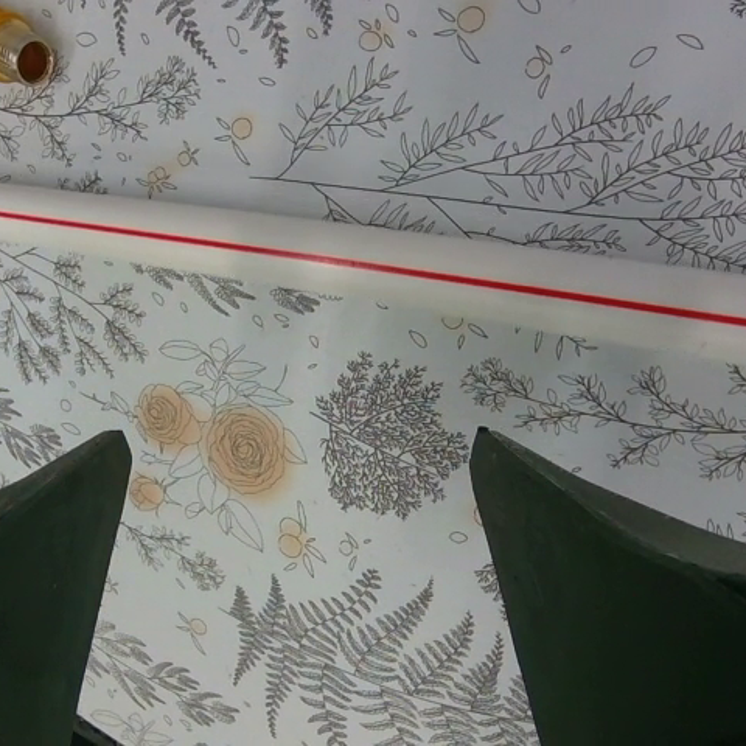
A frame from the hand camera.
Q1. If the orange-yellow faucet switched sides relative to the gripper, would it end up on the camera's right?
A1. yes

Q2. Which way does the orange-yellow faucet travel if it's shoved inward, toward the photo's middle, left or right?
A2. right

